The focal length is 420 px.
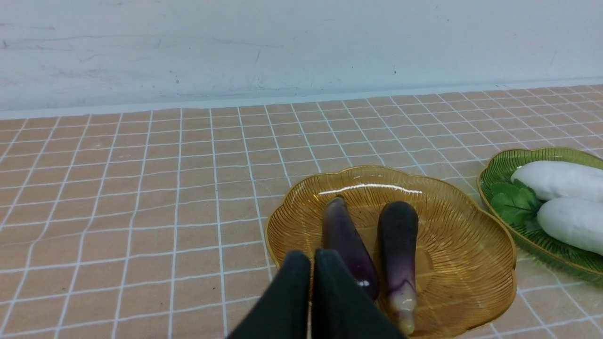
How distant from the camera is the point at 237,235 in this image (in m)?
0.479

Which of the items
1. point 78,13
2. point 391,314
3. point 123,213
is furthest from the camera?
point 78,13

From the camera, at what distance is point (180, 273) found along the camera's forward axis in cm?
43.0

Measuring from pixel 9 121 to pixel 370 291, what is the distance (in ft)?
2.063

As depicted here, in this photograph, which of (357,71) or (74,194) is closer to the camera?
(74,194)

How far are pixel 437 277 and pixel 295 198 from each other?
174 mm

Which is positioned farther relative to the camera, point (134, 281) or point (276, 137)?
point (276, 137)

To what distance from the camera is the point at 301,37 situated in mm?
730

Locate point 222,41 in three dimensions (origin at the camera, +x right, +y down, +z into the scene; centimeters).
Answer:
(-13.4, -22.2, 70.6)

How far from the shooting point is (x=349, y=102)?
777mm

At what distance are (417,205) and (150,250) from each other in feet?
1.014

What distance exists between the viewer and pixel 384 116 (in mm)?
739

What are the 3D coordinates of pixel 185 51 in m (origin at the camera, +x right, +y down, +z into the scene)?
(-0.194, -0.204, 0.703)

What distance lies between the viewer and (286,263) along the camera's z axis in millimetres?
102

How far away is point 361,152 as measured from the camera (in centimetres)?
63.6

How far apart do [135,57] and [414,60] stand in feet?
1.623

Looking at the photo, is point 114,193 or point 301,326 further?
point 114,193

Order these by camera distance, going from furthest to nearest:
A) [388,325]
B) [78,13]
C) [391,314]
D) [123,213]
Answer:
1. [78,13]
2. [123,213]
3. [391,314]
4. [388,325]

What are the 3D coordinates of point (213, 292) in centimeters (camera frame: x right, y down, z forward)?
(-8.6, 11.4, 41.1)

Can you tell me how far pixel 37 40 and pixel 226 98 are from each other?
29.8 cm

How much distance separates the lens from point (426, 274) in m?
0.438

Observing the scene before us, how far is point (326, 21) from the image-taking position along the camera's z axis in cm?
72.2

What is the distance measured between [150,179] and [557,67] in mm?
828
